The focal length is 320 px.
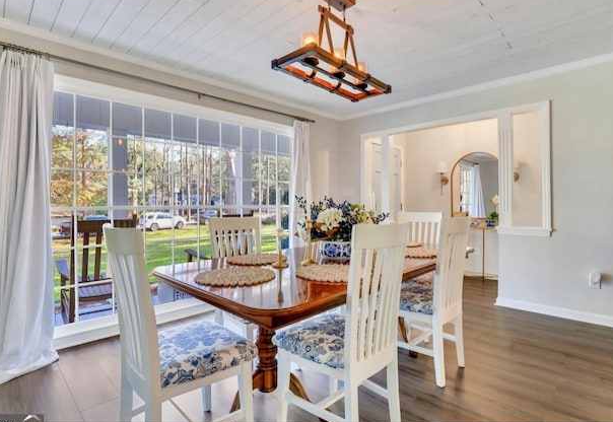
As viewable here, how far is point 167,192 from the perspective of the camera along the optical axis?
317cm

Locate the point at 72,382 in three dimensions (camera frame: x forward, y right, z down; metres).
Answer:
(1.96, -1.44, 1.06)

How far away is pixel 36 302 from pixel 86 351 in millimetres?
524

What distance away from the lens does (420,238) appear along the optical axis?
121 inches

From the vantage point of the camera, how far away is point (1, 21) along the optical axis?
7.04 ft

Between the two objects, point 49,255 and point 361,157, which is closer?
point 49,255

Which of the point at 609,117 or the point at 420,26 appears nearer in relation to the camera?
the point at 420,26

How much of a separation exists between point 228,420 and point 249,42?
8.35 ft

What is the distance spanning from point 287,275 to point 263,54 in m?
1.97

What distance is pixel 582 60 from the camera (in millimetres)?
2973

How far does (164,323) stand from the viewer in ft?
9.90

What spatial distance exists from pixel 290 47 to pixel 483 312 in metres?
3.09

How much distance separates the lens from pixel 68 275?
2609 mm

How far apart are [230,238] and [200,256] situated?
1013 millimetres

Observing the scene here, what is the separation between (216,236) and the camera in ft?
8.02

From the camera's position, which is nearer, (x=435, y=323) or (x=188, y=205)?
(x=435, y=323)

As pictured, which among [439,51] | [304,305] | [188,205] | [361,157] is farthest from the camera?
[361,157]

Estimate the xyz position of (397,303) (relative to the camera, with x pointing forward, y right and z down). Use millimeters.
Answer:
(1477, 414, 424)

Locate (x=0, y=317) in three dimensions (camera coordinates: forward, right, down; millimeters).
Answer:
(2100, -2017, 699)

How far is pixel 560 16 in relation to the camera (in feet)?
7.02

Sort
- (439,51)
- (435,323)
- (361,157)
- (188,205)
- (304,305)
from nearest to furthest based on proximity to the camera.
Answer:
(304,305) → (435,323) → (439,51) → (188,205) → (361,157)

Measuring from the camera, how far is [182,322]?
308cm

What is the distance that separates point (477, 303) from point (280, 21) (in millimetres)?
3379
